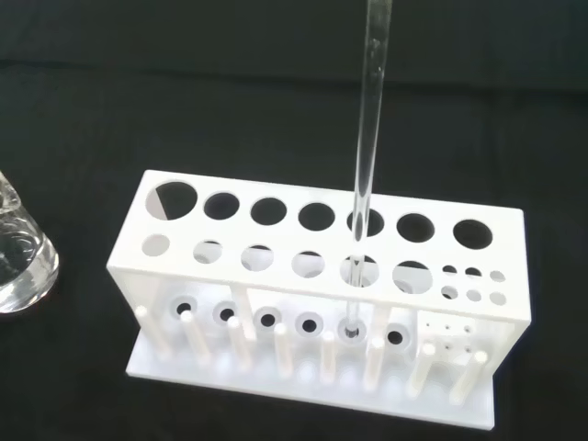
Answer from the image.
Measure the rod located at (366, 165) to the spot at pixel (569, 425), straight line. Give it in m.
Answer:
About 0.218 meters, straight-line.
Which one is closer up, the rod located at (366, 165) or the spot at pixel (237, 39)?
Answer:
The rod located at (366, 165) is closer.
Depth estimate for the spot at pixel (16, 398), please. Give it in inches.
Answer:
I'd say 14.2 inches.
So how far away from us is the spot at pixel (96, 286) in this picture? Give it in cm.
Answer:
I'd estimate 40.5 centimeters.
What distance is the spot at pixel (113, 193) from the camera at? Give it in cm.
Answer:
45.4 centimeters, roughly.
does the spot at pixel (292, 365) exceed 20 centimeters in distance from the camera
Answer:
Yes
